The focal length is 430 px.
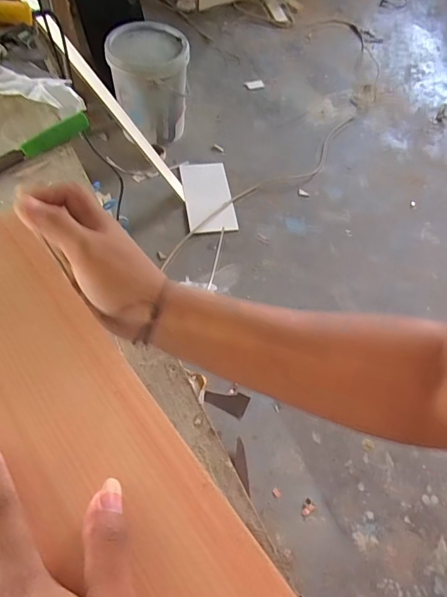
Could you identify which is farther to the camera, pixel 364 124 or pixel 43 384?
pixel 364 124

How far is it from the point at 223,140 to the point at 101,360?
1.856 meters

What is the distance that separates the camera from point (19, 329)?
0.292 m

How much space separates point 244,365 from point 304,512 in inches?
39.77

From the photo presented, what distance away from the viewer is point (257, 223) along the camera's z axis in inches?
64.72

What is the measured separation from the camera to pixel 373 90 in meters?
2.123

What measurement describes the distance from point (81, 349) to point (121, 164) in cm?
187.0

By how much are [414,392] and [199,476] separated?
0.518 feet

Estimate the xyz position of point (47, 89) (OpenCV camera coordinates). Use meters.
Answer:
(-0.281, -0.333, 0.689)

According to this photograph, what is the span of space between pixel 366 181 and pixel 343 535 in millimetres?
1368

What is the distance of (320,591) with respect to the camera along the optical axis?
1.061 metres

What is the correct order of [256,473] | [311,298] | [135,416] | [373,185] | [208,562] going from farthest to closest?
1. [373,185]
2. [311,298]
3. [256,473]
4. [135,416]
5. [208,562]

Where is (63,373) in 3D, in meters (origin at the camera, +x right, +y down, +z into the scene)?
(-0.104, 0.049, 0.279)

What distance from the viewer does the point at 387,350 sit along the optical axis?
300 mm

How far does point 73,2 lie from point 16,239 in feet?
6.251

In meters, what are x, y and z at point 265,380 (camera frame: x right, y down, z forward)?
(0.030, 0.059, 0.311)

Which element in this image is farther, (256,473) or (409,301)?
(409,301)

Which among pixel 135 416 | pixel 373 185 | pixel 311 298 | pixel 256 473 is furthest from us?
pixel 373 185

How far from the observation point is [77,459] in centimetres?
25.4

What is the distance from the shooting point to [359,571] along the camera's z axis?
3.572 feet

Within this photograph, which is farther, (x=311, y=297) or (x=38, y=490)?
(x=311, y=297)

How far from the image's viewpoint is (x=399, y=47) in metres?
2.403

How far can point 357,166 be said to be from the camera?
1.845 metres
